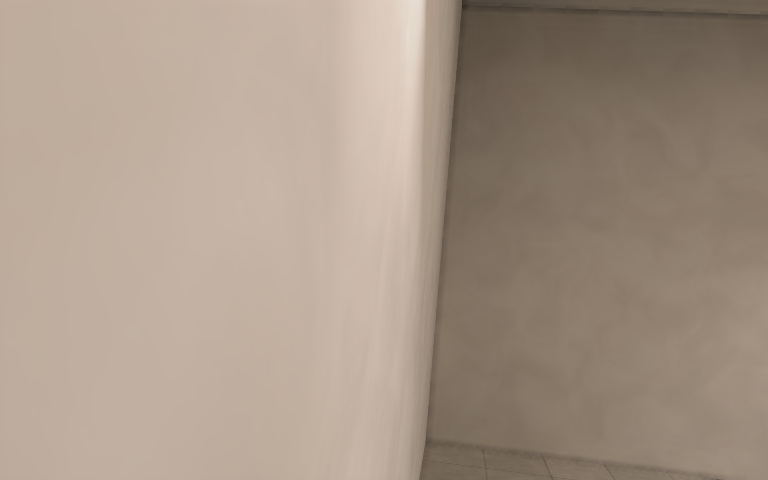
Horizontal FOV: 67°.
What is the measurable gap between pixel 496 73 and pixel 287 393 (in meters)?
4.11

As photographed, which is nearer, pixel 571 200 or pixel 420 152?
pixel 420 152

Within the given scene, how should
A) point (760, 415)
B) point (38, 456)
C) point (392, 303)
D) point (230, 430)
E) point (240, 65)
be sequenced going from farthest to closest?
point (760, 415), point (392, 303), point (230, 430), point (240, 65), point (38, 456)

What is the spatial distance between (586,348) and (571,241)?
2.492 feet

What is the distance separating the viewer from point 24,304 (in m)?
0.15

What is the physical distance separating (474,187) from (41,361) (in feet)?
13.55

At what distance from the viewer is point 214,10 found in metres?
0.25

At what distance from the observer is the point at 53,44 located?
0.512ft

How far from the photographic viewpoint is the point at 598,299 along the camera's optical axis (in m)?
4.07

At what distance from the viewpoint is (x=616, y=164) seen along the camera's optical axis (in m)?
4.08

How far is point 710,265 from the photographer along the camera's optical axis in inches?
156.95

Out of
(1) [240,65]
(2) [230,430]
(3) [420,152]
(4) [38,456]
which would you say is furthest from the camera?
(3) [420,152]

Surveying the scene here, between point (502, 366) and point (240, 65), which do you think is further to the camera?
point (502, 366)

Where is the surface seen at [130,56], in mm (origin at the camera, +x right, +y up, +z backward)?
(-84, 61, -192)

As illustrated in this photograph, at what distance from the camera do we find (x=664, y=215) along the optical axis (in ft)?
13.23

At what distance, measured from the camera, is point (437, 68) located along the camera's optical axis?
6.223ft

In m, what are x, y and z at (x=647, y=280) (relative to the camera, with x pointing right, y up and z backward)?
(1.837, -0.282, -4.035)

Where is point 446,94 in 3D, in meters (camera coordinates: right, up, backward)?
(0.302, 0.704, -2.800)

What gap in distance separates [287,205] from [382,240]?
49.7cm

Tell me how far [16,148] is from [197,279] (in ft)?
0.38

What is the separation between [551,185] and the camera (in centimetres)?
413.5

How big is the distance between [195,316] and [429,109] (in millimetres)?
1492

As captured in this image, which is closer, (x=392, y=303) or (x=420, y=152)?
(x=392, y=303)
